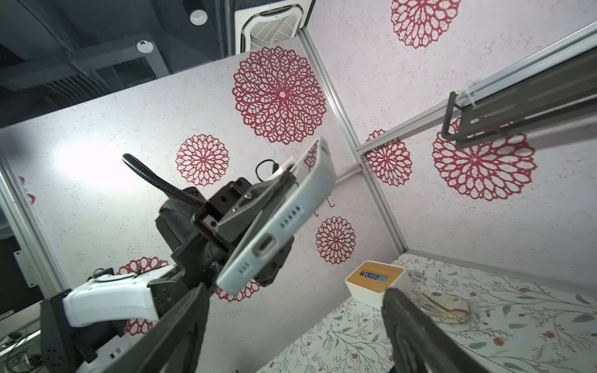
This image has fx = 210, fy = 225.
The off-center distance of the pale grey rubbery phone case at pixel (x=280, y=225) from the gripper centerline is 0.5 cm left.
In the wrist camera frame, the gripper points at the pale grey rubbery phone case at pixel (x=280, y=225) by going up.
